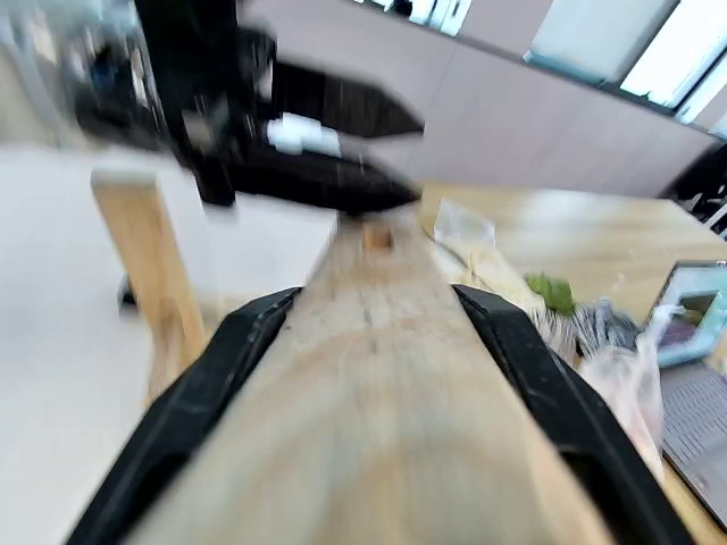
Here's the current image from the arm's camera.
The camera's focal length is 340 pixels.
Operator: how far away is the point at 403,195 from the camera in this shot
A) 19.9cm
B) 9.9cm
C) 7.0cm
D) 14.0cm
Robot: D)
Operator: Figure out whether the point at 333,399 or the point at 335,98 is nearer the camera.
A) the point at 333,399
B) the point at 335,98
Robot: A)
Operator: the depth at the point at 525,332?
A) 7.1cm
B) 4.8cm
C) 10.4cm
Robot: A)
